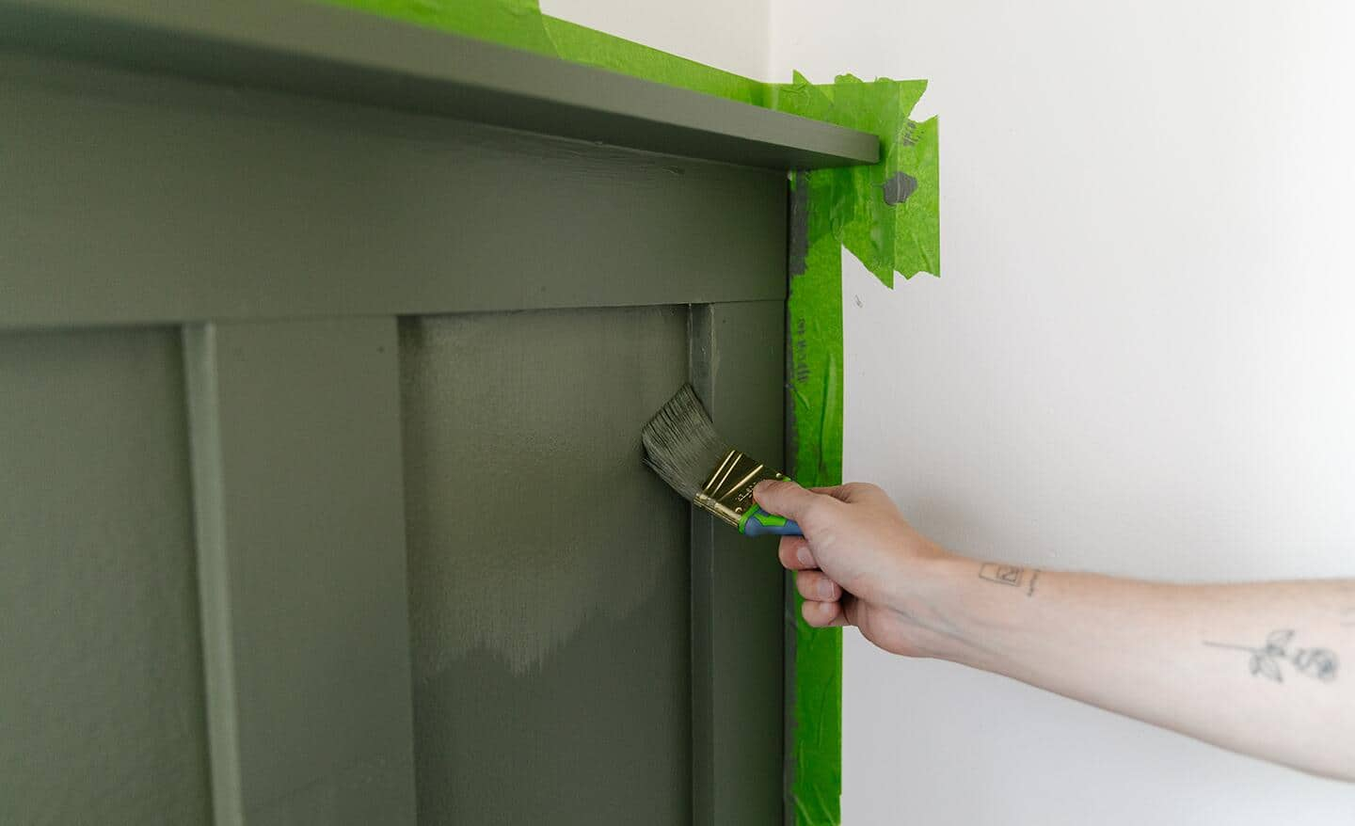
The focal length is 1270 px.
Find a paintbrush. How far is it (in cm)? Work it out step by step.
Location: (709, 468)
Edge pixels: (656, 413), (800, 535)
Apparent span = √((800 − 656)² + (535 − 413)²) = 189 px
Real span ≈ 12.1 cm
Distance = focal length × real span / apparent span = 1270 × 12.1 / 189 = 81.3 cm
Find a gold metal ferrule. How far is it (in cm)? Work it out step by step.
Location: (733, 486)
Edge pixels: (710, 511), (757, 462)
Apparent span = √((757 − 710)² + (511 − 462)²) = 68 px
Real span ≈ 4.4 cm
Distance = focal length × real span / apparent span = 1270 × 4.4 / 68 = 82.2 cm
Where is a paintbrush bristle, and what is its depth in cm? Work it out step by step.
Location: (683, 443)
Edge pixels: (683, 385), (689, 500)
Apparent span = √((689 − 683)² + (500 − 385)²) = 115 px
Real span ≈ 7.4 cm
Distance = focal length × real span / apparent span = 1270 × 7.4 / 115 = 81.7 cm
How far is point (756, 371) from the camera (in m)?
0.892
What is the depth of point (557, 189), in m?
0.718
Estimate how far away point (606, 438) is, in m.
0.789
